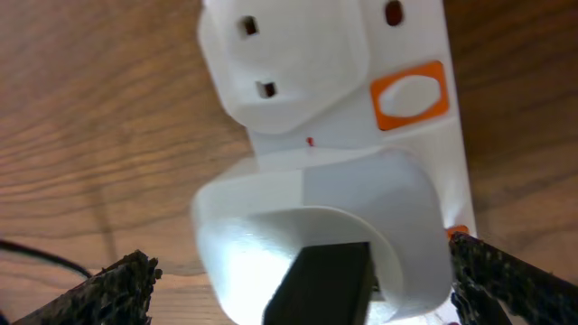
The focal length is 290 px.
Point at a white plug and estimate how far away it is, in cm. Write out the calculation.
Position in the image: (285, 49)
Opposite edges: (209, 66), (368, 66)
Apparent span = 368 - 209 = 159 px
Actual span ≈ 4.8 cm
Distance = focal length × actual span / apparent span = 290 × 4.8 / 159 = 8.8 cm
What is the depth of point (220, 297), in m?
0.089
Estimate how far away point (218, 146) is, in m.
0.137
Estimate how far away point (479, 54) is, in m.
0.095
